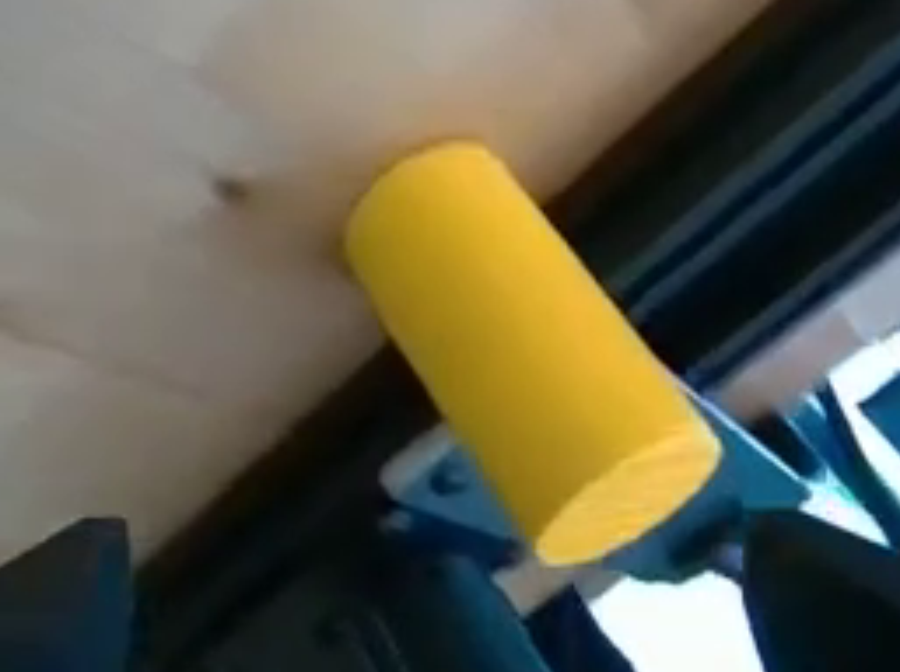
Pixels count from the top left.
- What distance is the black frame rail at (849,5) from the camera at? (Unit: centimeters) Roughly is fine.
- Approximately 19 cm.
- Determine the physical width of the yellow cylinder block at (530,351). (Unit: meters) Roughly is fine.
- Maybe 0.03 m.
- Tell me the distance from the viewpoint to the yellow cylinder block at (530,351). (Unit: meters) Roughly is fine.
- Depth: 0.17 m.
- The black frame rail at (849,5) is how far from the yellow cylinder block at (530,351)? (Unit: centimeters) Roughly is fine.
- They're about 9 cm apart.
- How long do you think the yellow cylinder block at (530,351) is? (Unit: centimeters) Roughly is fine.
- close to 7 cm
